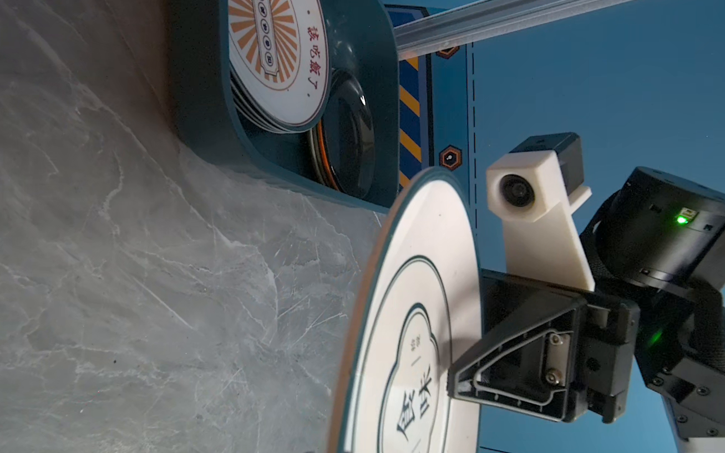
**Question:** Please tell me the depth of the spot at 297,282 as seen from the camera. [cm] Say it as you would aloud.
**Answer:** Forty-two centimetres

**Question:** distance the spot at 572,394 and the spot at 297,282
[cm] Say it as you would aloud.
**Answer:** Twenty-nine centimetres

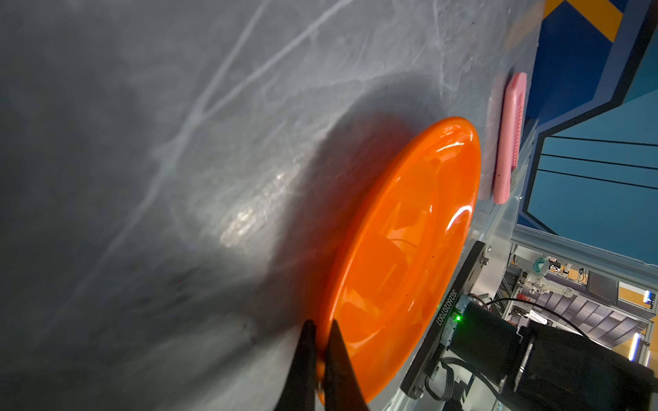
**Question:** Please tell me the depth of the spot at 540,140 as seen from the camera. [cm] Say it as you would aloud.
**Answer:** Thirty-eight centimetres

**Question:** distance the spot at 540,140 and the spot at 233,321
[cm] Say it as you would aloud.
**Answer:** Fifty-one centimetres

